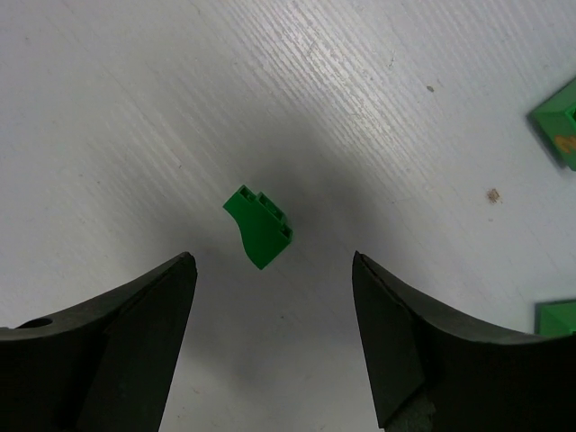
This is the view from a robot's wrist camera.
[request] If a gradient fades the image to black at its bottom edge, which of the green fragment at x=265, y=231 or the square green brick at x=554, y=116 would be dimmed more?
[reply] the green fragment
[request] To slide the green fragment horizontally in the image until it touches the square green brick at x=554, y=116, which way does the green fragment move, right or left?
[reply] right
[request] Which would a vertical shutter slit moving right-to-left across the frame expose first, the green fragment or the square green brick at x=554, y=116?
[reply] the square green brick
